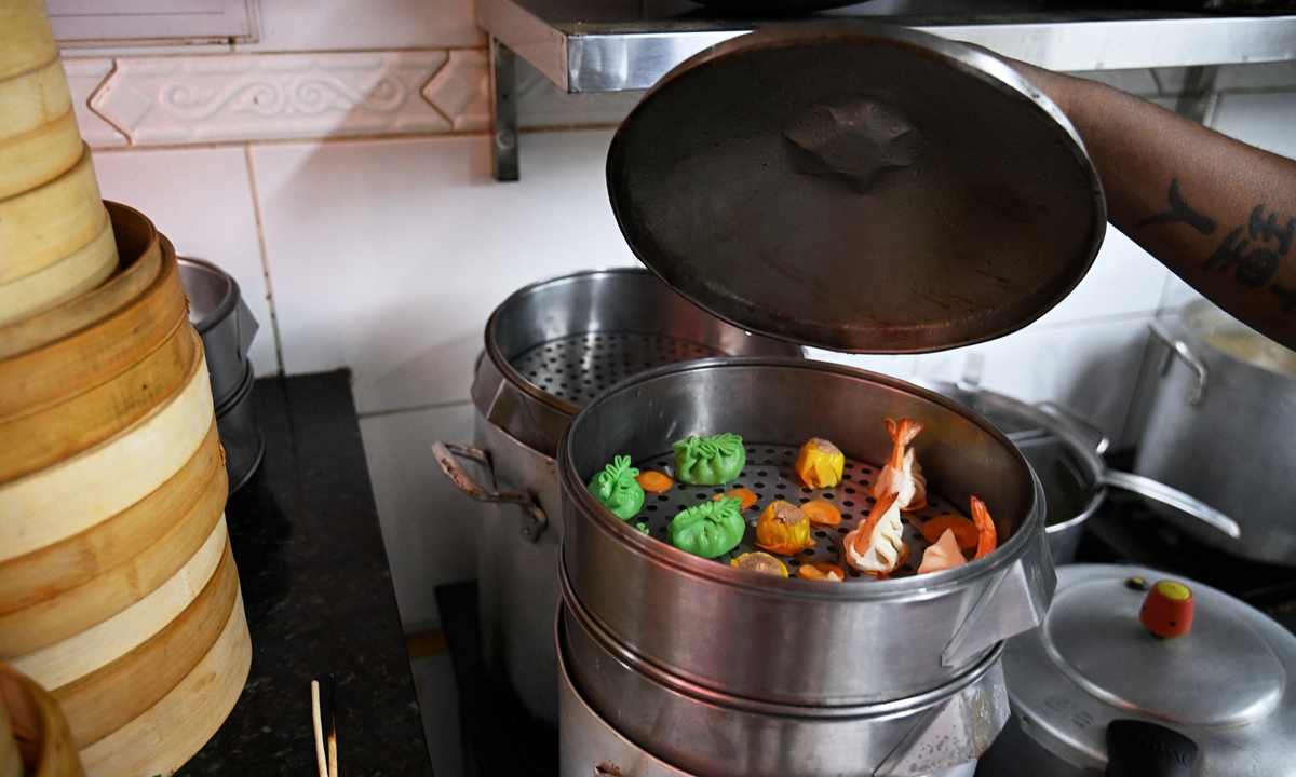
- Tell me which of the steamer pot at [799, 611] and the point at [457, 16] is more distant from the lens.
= point at [457, 16]
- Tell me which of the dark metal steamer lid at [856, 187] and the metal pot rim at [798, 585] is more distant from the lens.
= dark metal steamer lid
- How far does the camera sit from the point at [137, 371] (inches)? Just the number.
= 29.1
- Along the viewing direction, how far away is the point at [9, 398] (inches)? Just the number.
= 26.8
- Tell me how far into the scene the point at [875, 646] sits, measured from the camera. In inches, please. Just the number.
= 29.9
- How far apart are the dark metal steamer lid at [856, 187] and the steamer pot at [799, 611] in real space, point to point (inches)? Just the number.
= 11.8
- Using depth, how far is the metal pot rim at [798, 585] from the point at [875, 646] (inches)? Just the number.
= 2.5
